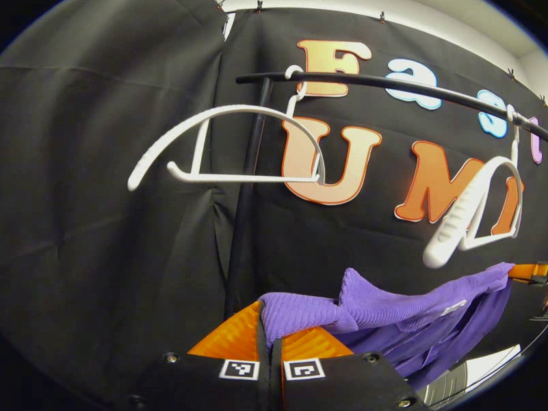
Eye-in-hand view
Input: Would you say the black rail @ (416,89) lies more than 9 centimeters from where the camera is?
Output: Yes
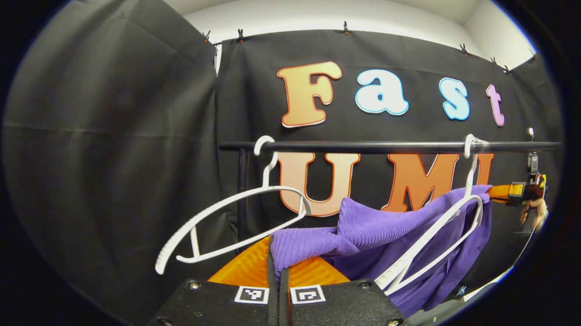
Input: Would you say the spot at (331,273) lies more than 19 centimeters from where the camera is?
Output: No
